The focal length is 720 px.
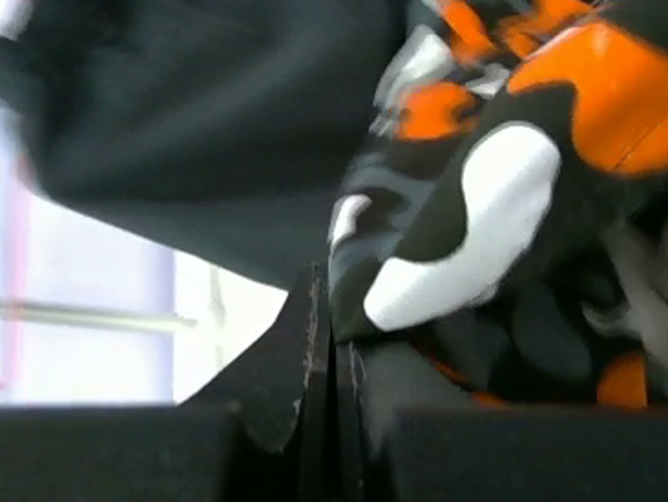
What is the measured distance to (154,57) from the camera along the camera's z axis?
0.445 metres

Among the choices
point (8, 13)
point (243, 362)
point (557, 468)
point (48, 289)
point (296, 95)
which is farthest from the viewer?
point (48, 289)

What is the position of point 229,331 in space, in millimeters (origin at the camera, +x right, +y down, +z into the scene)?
(-125, 95, 867)

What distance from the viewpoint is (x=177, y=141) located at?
1.365ft

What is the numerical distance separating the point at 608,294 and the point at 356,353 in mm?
59

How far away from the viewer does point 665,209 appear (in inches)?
5.38

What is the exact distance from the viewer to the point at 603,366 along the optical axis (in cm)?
12.9

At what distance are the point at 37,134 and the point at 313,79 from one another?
180 mm

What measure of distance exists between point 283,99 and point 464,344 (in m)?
0.367

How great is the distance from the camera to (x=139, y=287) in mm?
1029

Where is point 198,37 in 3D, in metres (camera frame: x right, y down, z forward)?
(-0.090, -0.142, 0.466)

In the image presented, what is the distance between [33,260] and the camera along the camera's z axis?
0.961 m

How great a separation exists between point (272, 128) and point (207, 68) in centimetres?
6.0

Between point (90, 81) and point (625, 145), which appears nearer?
point (625, 145)

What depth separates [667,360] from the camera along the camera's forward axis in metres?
0.134

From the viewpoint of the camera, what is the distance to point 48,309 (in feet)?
2.553

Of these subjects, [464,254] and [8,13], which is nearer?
[464,254]

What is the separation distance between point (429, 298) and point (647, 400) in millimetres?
54

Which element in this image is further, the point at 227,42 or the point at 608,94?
the point at 227,42

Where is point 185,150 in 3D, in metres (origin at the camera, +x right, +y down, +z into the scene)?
(-0.086, -0.059, 0.414)

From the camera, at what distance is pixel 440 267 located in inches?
4.06

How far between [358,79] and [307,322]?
1.339 ft

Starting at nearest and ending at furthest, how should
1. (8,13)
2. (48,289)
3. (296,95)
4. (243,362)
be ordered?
(243,362) → (8,13) → (296,95) → (48,289)
